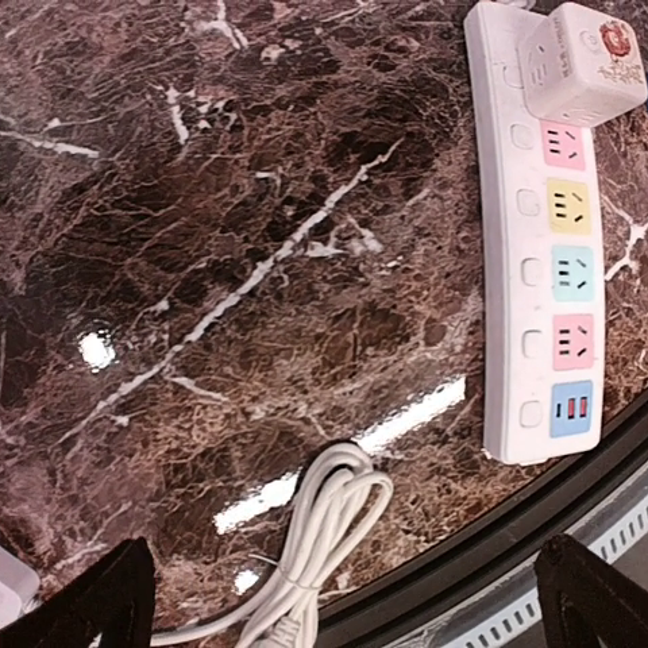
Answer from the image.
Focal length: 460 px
Q: After a vertical flip of this frame, where would the power strip at pixel (536,165) appear: right or left?
A: right
Q: Turn this photo upside down. Is the power strip at pixel (536,165) then to the right or left of the gripper?
A: left
Q: Pushed sideways the short way to the frame's border, which border does the boxy white plug at pixel (582,68) hit, left or right?
A: right
